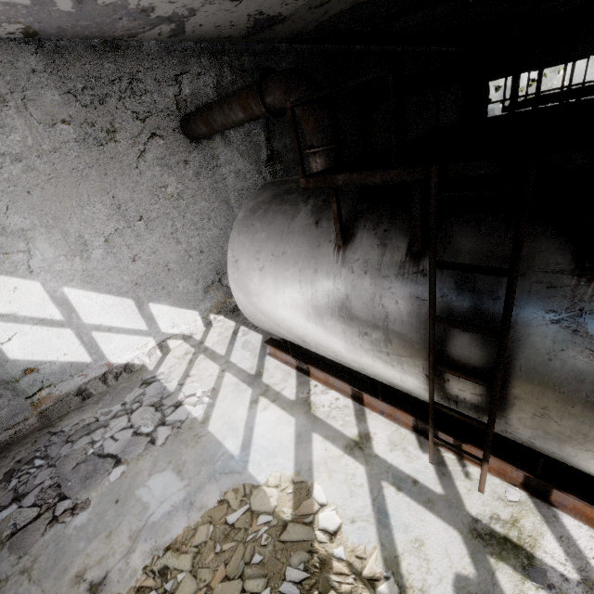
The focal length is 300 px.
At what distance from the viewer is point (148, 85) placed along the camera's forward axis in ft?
22.0

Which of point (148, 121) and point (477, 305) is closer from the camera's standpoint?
point (477, 305)

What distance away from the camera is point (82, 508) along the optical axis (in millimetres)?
4723

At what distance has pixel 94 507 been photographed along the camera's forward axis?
471 cm

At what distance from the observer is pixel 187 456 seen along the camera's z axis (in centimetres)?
518

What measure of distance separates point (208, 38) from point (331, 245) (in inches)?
270

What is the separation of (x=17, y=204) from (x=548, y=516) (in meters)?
9.52

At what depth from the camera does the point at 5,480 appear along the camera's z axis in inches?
217

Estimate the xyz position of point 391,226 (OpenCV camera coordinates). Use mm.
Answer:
(1126, -838, 3551)

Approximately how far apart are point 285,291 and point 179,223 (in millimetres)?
4572

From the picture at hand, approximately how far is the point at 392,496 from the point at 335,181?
13.3 feet

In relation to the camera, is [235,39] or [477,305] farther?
[235,39]

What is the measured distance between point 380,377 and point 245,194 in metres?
6.92

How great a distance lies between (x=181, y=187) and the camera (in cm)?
765

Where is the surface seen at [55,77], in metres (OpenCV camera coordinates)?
(-4.58, -4.15, 5.62)

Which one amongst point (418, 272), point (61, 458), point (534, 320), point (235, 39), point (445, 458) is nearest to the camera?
point (534, 320)

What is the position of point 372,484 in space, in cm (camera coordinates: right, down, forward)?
(106, 262, 416)

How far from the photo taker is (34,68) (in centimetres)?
541

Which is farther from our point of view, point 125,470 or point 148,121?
point 148,121

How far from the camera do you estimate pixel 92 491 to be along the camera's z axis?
4957 millimetres

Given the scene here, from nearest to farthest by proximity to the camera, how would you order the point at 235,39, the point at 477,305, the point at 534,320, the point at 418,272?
the point at 534,320
the point at 477,305
the point at 418,272
the point at 235,39

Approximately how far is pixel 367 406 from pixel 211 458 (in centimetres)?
283

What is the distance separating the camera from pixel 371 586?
3.22 meters
